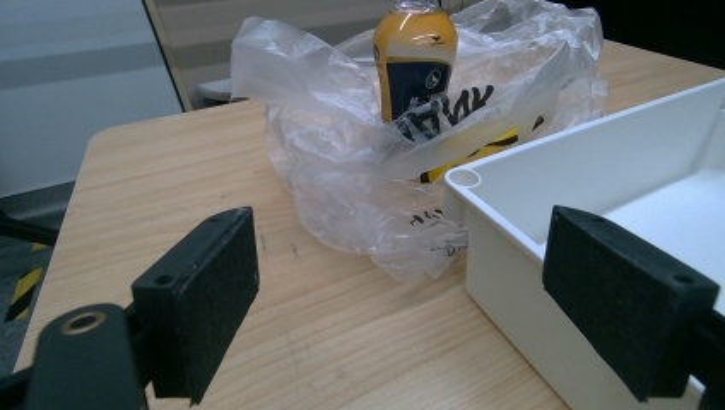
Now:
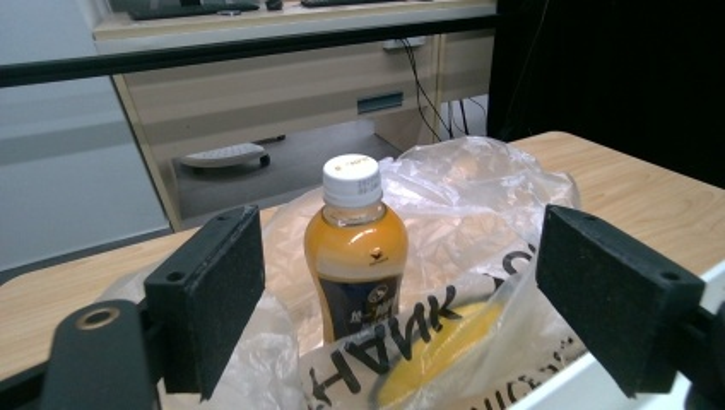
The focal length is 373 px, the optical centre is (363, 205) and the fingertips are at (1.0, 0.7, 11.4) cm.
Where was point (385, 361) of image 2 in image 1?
[438, 131]
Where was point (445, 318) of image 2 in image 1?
[483, 106]
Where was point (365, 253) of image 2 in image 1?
[426, 35]
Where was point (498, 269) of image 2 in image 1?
[527, 76]
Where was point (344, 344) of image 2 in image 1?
[406, 114]
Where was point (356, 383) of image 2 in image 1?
[415, 143]
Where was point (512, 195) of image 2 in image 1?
[543, 26]
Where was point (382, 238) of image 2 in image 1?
[439, 25]
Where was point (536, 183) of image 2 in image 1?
[564, 18]
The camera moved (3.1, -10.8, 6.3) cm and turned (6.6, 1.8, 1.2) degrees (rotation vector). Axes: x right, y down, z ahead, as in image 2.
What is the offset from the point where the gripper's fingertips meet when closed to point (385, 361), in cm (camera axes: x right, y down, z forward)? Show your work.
In image 1: (438, 131)
Lens distortion: small
Corrected for the turn = (438, 131) rotated by (-6.6, -1.8, -1.2) degrees = (424, 174)
Shift in y = 174 - 361 = -187 px
Pixels from centre = 174 - 205 = -31 px
Depth = (focal length · move down - pixels from centre · move ahead) / shift = (373 · (-10.8) - (-31) · 6.3) / (-187) = (-4028.4 - (-195.3)) / (-187) = -3833.1 / (-187) = 20.5 cm
Right of the camera = (x - centre x) · depth / focal length = (385 - 363) · 20.5 / 373 = 1.2 cm
Down from the camera = (y - centre y) · depth / focal length = (361 - 205) · 20.5 / 373 = 8.6 cm
From the fingertips = (right, down, depth) - fingertips = (1.2, 8.6, 20.5) - (1.0, 0.7, 11.4) = (0.2, 7.9, 9.1) cm
Is that point where the fingertips would close? no
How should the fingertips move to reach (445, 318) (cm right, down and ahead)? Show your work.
In image 1: (483, 106)
Lens distortion: small
Corrected for the turn = (483, 106) rotated by (-6.6, -1.8, -1.2) degrees = (466, 149)
Shift in y = 149 - 318 = -169 px
Pixels from centre = 149 - 205 = -56 px
Depth = (focal length · move down - pixels from centre · move ahead) / shift = (373 · (-10.8) - (-56) · 6.3) / (-169) = (-4028.4 - (-352.8)) / (-169) = -3675.6 / (-169) = 21.7 cm
Right of the camera = (x - centre x) · depth / focal length = (445 - 363) · 21.7 / 373 = 4.8 cm
Down from the camera = (y - centre y) · depth / focal length = (318 - 205) · 21.7 / 373 = 6.6 cm
From the fingertips = (right, down, depth) - fingertips = (4.8, 6.6, 21.7) - (1.0, 0.7, 11.4) = (3.8, 5.9, 10.3) cm
Is that point where the fingertips would close? no
